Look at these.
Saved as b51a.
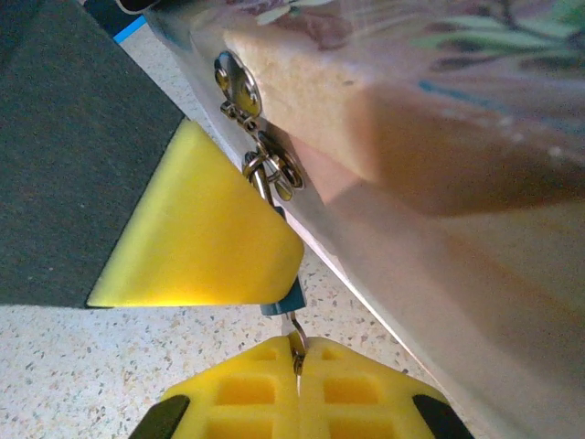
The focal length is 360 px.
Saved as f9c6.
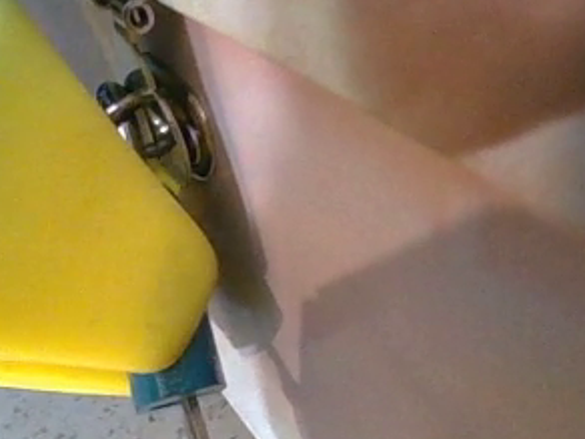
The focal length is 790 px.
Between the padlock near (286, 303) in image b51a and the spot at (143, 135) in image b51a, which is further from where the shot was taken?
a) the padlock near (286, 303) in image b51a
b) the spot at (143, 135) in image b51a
a

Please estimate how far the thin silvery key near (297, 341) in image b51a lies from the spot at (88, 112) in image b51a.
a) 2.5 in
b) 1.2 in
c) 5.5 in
a

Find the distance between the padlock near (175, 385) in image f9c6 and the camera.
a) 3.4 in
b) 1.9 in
a

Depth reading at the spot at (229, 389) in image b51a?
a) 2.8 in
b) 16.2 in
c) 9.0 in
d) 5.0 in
a

